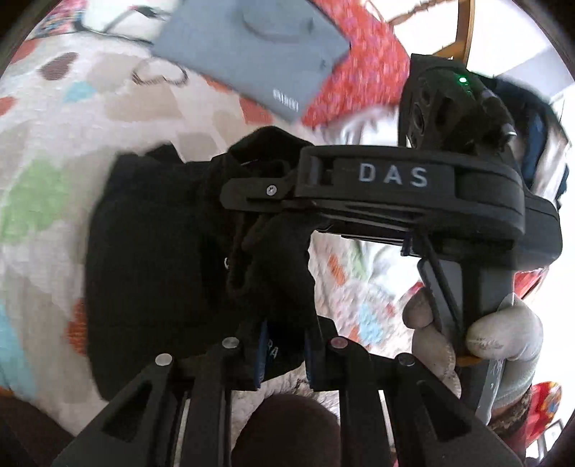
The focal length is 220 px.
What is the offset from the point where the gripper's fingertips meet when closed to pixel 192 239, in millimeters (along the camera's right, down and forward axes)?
(-78, -36, 41)

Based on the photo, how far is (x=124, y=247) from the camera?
0.437ft

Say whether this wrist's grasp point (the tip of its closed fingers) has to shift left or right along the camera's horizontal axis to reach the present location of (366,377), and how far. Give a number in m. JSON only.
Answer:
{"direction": "right", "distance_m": 0.025}

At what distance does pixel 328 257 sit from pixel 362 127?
427mm

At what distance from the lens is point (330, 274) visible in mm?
369

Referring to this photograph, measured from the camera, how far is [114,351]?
0.362ft

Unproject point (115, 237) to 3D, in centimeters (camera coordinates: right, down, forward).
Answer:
(-13.1, -0.2, 13.2)

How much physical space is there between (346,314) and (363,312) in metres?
0.060

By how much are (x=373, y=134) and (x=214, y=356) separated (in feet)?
2.066

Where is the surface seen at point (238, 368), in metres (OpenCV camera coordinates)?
(-0.017, 0.046, 0.069)

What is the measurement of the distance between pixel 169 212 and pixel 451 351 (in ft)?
0.697

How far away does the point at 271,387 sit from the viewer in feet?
0.693

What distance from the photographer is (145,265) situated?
0.463 ft

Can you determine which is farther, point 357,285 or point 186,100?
point 357,285

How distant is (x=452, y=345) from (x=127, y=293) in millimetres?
204

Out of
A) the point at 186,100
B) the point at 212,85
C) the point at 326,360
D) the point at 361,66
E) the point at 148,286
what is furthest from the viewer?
the point at 361,66

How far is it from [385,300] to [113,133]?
589 mm

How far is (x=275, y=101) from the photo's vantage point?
409 mm

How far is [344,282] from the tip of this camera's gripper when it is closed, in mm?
285

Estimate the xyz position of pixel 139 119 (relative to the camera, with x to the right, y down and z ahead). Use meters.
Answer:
(-0.190, -0.158, 0.205)

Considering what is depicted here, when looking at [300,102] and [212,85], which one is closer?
[212,85]

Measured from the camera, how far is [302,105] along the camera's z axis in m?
0.439

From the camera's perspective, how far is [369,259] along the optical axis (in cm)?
47.7

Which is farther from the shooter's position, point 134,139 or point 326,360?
point 134,139

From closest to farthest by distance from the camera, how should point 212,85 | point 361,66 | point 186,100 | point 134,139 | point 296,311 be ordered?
point 296,311 < point 134,139 < point 186,100 < point 212,85 < point 361,66

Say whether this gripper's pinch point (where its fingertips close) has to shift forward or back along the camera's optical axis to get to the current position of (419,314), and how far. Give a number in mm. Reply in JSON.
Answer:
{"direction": "back", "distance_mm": 45}

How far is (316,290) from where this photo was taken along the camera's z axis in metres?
0.326
